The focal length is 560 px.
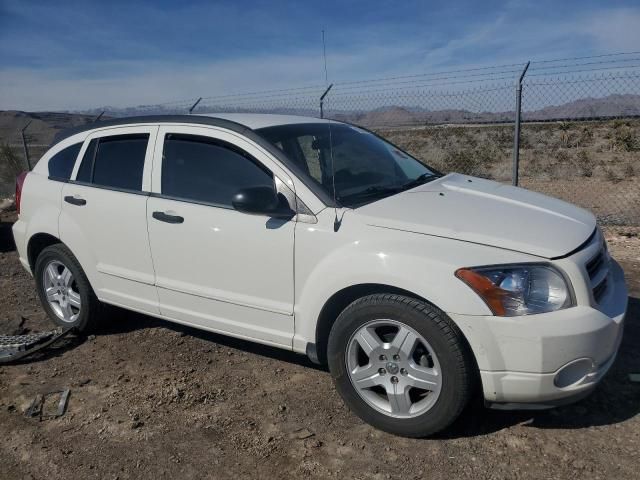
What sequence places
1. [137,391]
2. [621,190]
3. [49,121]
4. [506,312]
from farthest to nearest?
[49,121], [621,190], [137,391], [506,312]

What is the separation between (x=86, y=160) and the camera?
4383 mm

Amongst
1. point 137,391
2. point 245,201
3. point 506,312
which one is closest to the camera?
point 506,312

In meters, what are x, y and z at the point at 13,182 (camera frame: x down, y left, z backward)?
(-1.50, 7.98, -14.50)

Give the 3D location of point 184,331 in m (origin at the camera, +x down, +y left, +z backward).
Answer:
(0.76, 1.13, -4.64)

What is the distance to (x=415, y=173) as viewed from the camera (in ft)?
13.3

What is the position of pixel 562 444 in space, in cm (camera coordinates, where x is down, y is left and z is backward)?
(106, -126, -289)

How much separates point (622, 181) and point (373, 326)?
12355mm

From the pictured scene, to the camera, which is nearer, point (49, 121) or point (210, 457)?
point (210, 457)

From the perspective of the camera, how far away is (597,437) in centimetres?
294

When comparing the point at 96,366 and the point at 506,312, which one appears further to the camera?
the point at 96,366

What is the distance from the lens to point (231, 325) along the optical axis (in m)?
3.57

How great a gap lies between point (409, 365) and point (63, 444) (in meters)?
1.98

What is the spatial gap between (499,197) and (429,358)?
3.97ft

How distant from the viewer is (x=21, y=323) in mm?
4984

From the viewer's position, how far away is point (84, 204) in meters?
4.20

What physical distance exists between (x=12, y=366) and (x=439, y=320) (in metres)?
3.26

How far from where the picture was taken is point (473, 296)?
2658 millimetres

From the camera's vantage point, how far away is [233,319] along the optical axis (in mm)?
3545

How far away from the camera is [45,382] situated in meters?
3.89

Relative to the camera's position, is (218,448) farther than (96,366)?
No

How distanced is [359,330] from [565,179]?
40.6 feet

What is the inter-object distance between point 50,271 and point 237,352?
1779 millimetres
